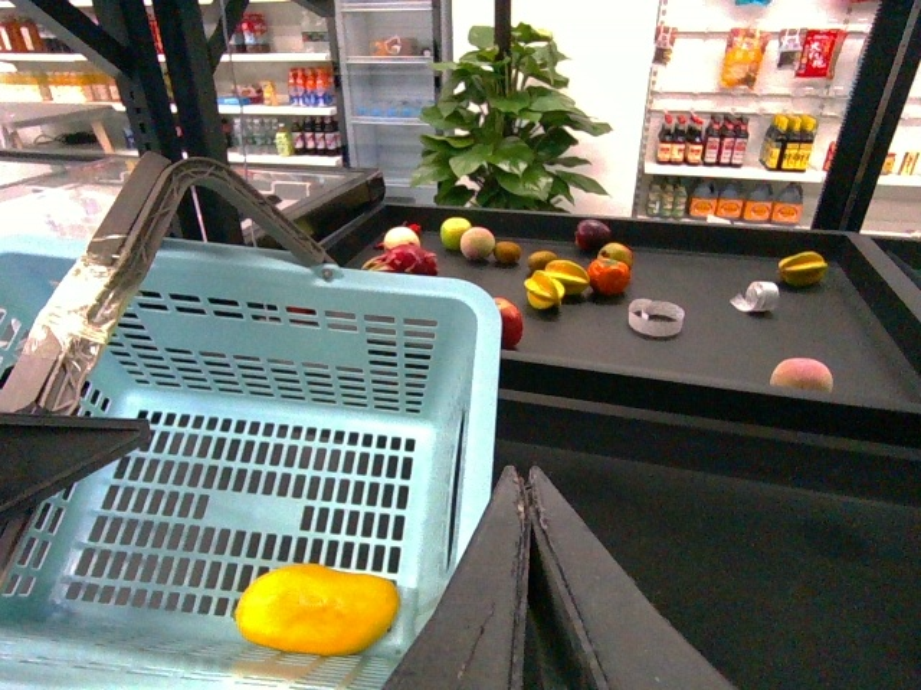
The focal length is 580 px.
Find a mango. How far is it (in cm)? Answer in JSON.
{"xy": [317, 608], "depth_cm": 43.4}
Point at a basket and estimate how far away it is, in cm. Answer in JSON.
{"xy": [288, 416], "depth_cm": 55.8}
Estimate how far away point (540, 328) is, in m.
1.06
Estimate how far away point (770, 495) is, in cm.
69.3
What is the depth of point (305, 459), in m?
0.55
